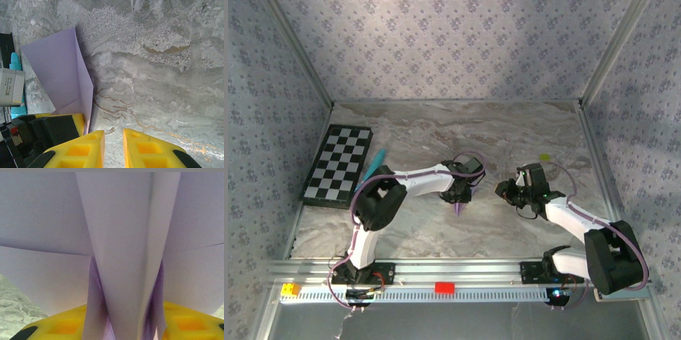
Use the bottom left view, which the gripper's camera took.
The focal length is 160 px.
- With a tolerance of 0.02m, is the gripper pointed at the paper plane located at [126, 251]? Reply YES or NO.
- NO
